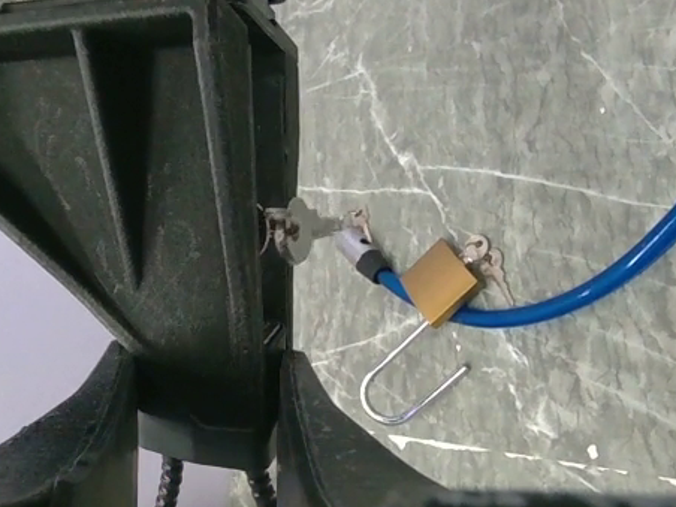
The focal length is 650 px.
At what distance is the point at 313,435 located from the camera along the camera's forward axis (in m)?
0.092

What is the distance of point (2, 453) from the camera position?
0.256ft

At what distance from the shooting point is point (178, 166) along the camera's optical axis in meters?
0.118

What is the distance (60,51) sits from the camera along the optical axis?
0.112 metres

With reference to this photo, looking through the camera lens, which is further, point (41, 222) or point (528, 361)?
point (528, 361)

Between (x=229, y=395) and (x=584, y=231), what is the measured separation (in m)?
0.335

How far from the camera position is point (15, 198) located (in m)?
0.121

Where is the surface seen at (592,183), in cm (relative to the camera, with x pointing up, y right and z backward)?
(4.1, 15.1, -41.4)

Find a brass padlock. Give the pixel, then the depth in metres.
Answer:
(440, 281), 0.476 metres

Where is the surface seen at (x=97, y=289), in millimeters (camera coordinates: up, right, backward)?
(-7, -48, -124)

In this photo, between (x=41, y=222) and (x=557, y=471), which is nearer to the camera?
(x=41, y=222)

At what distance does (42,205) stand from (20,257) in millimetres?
568

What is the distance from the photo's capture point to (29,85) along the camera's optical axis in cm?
11.7

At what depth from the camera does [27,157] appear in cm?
12.0

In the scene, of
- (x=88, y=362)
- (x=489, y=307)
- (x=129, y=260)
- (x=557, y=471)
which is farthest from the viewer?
(x=88, y=362)

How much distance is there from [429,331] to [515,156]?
0.140m

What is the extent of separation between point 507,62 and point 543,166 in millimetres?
94

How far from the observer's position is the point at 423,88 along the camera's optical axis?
0.567 metres
